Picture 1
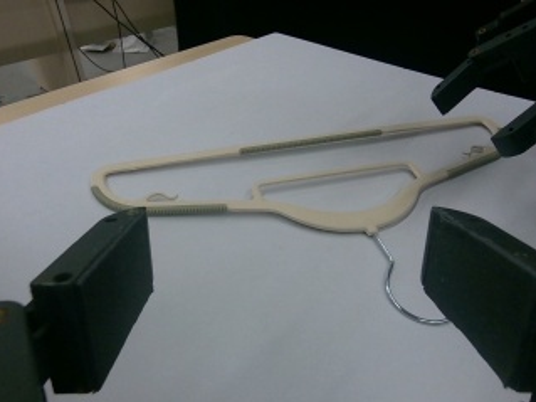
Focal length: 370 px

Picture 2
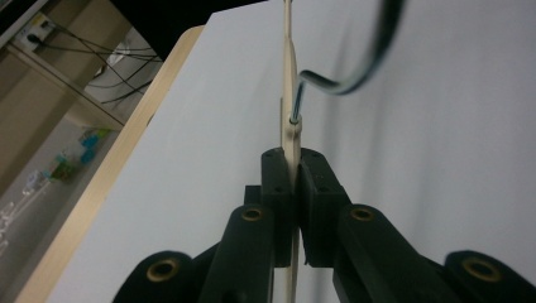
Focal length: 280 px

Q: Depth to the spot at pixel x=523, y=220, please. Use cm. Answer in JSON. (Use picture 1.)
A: {"estimate_cm": 30.0}
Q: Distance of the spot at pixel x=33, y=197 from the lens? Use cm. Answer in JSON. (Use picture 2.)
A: {"estimate_cm": 167.1}
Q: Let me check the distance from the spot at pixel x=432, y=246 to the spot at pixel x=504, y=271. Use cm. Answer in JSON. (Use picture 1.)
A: {"estimate_cm": 2.4}
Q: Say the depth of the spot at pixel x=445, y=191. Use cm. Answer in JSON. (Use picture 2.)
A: {"estimate_cm": 22.2}
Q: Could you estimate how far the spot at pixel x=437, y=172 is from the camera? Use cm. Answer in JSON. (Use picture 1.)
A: {"estimate_cm": 34.4}
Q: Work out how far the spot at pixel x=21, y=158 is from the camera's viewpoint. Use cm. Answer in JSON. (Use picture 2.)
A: {"estimate_cm": 123.1}
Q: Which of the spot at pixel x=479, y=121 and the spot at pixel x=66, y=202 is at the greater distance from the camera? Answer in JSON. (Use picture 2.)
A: {"estimate": "spot at pixel x=66, y=202"}
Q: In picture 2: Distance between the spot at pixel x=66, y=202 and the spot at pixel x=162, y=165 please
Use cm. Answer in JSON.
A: {"estimate_cm": 152.1}
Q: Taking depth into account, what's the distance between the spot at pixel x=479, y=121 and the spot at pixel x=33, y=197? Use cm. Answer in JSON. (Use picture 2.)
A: {"estimate_cm": 219.0}
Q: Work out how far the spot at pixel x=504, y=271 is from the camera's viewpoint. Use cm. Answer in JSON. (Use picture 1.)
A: {"estimate_cm": 7.3}
